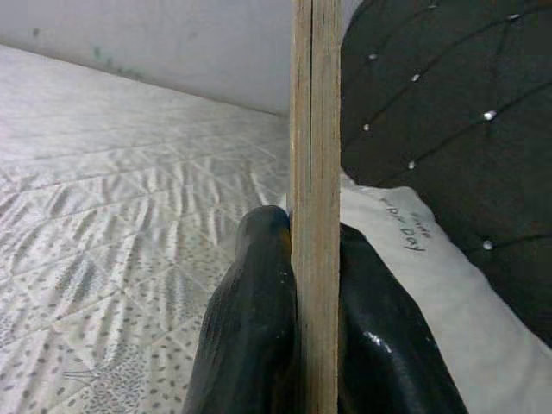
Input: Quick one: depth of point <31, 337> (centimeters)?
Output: 42.8 cm
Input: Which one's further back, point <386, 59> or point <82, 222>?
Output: point <386, 59>
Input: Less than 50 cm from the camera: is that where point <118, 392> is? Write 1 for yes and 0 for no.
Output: 1
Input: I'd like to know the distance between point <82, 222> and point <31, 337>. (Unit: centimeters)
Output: 23.4 cm
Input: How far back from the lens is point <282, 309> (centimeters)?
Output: 5.9 cm
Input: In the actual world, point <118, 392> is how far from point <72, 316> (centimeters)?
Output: 12.8 cm
